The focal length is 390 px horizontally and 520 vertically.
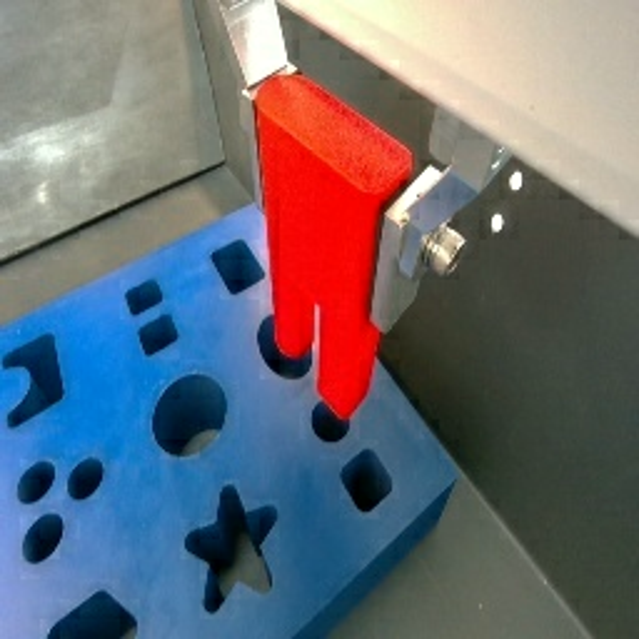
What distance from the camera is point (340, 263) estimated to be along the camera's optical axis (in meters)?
0.127

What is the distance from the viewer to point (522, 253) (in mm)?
208

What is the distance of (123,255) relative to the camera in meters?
0.378

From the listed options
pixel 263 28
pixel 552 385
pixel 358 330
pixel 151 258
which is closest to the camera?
pixel 263 28

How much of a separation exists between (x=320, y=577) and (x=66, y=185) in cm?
38.5

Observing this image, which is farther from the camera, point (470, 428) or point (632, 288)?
point (470, 428)

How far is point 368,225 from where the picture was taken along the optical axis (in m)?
0.111

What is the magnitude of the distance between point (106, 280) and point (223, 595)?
0.185 m

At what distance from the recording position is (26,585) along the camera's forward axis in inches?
7.10

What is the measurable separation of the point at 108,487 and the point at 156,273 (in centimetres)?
12.7

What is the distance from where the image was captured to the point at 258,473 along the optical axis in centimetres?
20.8

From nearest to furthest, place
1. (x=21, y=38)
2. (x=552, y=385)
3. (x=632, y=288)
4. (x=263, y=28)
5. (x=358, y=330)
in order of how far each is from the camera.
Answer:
1. (x=263, y=28)
2. (x=358, y=330)
3. (x=632, y=288)
4. (x=552, y=385)
5. (x=21, y=38)

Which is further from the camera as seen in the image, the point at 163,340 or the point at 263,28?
the point at 163,340

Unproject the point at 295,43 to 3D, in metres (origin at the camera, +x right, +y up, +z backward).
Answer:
(-0.013, 0.171, -0.320)

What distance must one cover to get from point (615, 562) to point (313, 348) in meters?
0.180

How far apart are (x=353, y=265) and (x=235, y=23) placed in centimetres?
6.6

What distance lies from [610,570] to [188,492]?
21.8 centimetres

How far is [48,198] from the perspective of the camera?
388 mm

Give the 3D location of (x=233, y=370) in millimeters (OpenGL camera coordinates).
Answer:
(-49, -24, -243)

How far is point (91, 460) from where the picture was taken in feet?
0.704

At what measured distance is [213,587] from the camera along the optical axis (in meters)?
0.191

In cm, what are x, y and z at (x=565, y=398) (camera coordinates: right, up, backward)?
(13.3, -3.1, -20.2)
